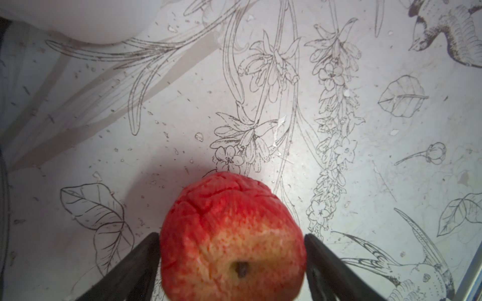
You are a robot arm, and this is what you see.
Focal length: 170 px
Determine how far the end effector tips are from the red apple @ (233, 252). Give it in inches. 1.3 inches.
